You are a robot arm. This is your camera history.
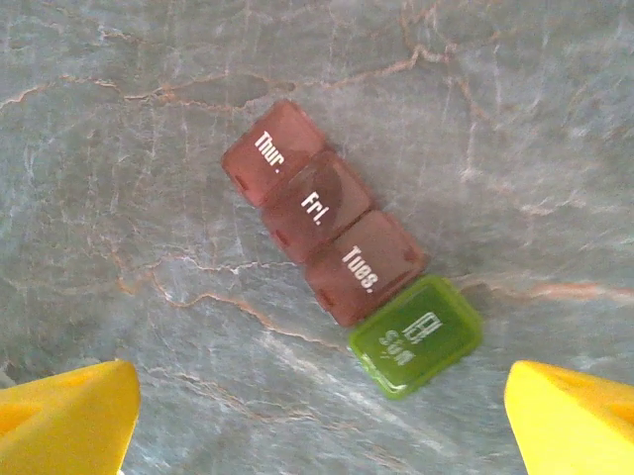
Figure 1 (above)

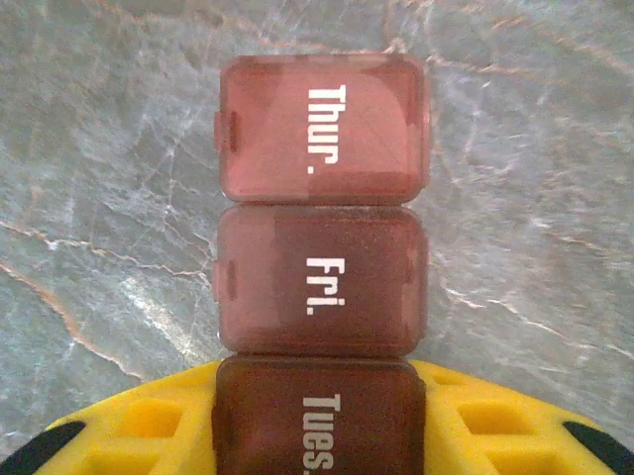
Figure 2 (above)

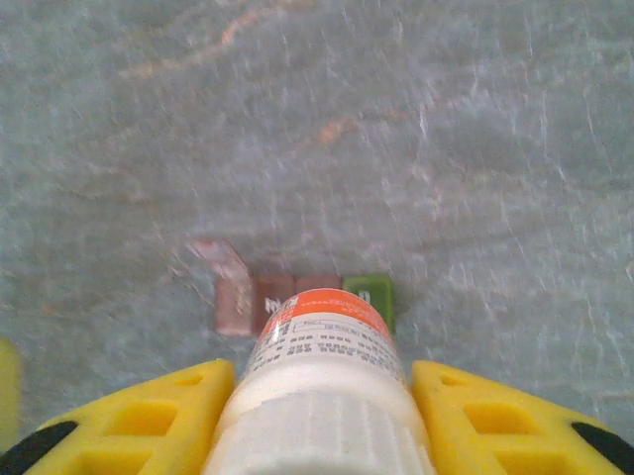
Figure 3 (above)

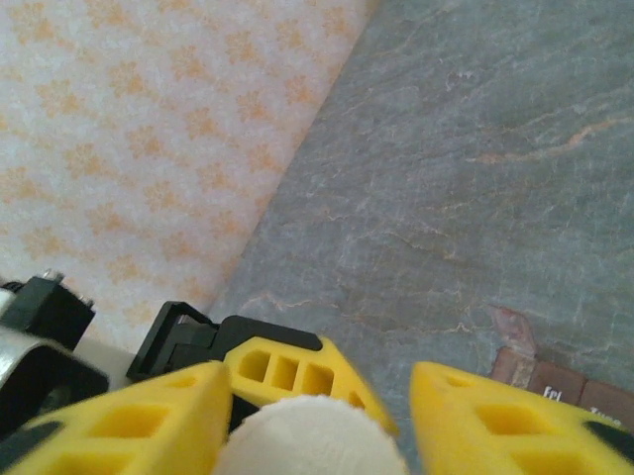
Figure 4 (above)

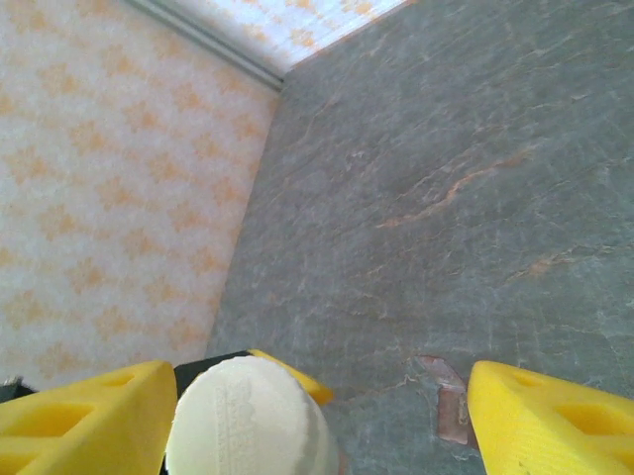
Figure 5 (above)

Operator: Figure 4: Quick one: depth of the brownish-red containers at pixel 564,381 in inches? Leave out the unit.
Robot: 9.3
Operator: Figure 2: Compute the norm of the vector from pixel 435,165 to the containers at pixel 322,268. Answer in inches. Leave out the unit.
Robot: 2.4
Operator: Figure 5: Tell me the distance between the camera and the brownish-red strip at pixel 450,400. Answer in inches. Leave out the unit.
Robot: 11.7
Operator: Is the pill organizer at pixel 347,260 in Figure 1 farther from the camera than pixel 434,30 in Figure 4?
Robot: no
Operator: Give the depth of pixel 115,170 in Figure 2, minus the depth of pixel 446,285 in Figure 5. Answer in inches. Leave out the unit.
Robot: -9.1
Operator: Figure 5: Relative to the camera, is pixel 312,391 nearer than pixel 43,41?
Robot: yes
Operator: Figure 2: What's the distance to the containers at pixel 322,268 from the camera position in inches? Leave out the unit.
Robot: 2.8
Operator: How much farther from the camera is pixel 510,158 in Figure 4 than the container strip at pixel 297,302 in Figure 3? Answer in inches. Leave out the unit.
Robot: 9.8
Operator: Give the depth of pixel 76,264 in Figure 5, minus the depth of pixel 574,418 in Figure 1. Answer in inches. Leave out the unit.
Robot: 21.9
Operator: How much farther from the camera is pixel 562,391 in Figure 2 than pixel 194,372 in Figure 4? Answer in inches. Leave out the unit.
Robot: 1.0
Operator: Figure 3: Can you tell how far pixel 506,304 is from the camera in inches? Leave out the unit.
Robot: 8.9
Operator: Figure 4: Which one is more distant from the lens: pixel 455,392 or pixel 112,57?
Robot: pixel 112,57
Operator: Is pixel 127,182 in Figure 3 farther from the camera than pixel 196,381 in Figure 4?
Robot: yes
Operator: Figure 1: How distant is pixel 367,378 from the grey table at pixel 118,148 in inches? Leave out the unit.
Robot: 6.7
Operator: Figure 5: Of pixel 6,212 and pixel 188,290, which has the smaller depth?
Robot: pixel 6,212
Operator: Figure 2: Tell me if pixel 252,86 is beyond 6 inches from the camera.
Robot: no
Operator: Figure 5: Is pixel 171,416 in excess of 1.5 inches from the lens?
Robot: yes
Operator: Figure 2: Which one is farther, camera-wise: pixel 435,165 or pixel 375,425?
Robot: pixel 435,165
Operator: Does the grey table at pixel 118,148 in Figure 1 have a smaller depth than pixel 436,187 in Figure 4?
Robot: yes
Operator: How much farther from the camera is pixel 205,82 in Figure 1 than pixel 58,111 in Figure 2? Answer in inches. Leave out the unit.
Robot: 2.6
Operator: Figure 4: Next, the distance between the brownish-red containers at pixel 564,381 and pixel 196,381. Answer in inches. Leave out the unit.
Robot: 9.6
